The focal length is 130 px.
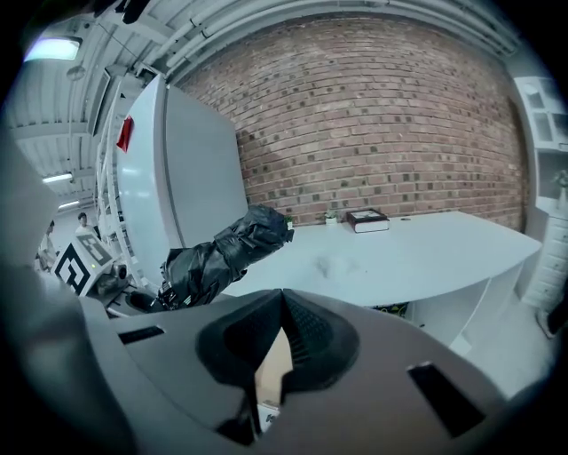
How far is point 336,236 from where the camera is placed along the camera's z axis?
1.840 feet

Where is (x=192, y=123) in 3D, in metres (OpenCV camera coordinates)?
(-0.388, -0.424, 0.414)

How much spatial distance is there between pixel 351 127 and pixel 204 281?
912 mm

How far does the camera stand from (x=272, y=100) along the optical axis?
682 mm

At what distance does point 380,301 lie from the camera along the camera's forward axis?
0.662 feet

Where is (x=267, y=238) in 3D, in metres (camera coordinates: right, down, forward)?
(-0.026, 0.019, 0.194)

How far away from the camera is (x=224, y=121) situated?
0.634 m

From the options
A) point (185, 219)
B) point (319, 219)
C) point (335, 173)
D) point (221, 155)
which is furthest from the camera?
point (319, 219)

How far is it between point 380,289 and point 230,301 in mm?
291

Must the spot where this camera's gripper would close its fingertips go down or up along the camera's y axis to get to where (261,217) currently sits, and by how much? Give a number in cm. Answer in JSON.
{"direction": "up", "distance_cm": 6.6}

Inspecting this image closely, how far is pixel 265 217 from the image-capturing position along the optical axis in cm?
20.1

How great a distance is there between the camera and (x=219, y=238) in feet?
0.628

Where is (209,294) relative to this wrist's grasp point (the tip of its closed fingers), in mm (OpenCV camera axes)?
(-95, 40, 50)

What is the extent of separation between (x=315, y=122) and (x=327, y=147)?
0.567 feet

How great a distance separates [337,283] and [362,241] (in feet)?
0.865

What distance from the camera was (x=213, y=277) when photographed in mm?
156

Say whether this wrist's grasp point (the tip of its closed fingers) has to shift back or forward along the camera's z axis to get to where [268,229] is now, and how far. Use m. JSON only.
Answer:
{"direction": "forward", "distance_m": 0.090}

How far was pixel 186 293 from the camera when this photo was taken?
5.43 inches

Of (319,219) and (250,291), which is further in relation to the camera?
(319,219)

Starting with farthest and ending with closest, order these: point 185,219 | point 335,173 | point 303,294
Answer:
point 335,173, point 185,219, point 303,294

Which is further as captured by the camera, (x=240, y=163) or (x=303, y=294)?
(x=240, y=163)

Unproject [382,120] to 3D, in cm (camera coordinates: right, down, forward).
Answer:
(55.6, -59.9, 54.6)

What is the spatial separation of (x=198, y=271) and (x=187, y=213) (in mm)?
374

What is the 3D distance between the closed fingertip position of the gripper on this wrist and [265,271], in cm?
30.7

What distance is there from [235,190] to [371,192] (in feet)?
2.539

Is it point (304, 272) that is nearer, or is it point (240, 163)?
point (304, 272)

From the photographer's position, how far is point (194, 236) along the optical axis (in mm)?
440
